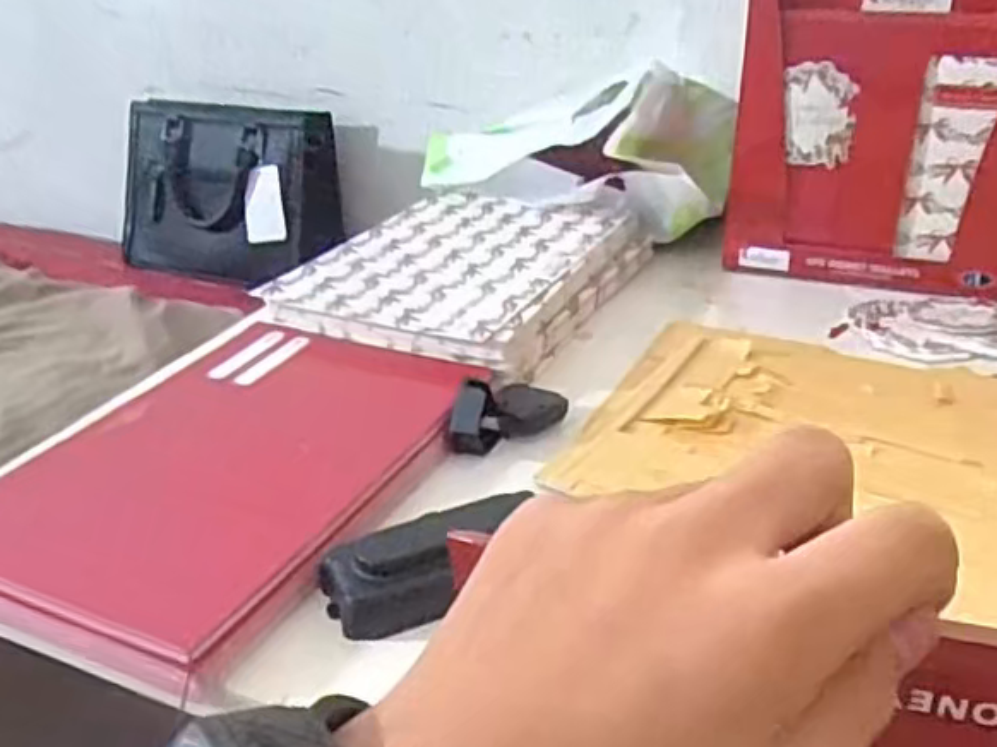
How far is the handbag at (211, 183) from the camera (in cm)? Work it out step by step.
Opposite edges: (124, 200), (341, 200)
Actual size ≈ 25.8 cm
Size in pixels = 341 - 124 = 217 px
Focal length ≈ 970 px
Depth = focal length × actual size / size in pixels = 970 × 25.8 / 217 = 115.3 cm
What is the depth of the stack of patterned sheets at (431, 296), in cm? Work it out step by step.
Opposite edges: (255, 294), (651, 250)
Actual size ≈ 29.0 cm
Size in pixels = √((651 - 255)² + (294 - 250)²) = 398 px
Depth = focal length × actual size / size in pixels = 970 × 29.0 / 398 = 70.7 cm
